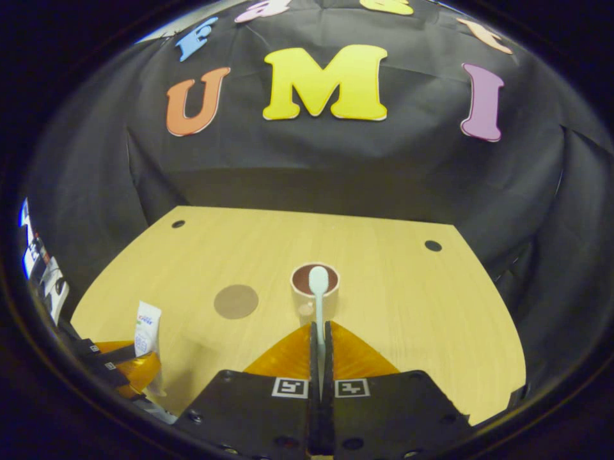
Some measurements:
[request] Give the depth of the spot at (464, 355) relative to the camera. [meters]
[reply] The depth is 0.204m.
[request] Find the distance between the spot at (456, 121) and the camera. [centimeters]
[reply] About 36.1cm from the camera.
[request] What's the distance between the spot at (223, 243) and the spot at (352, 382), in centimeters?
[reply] Looks like 52.5cm.
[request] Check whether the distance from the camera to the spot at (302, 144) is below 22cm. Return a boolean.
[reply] False
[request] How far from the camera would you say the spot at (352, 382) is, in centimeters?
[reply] Roughly 6.1cm.
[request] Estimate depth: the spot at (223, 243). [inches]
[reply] About 20.6in from the camera.
